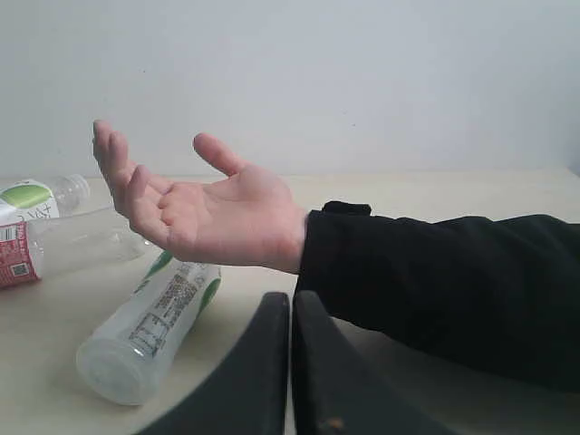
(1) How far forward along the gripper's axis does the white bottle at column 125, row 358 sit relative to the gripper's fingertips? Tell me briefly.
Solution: Around 148 millimetres to go.
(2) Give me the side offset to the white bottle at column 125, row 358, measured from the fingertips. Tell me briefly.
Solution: 110 millimetres left or so.
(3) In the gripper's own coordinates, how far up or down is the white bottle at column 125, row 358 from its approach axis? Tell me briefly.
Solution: Roughly 133 millimetres down.
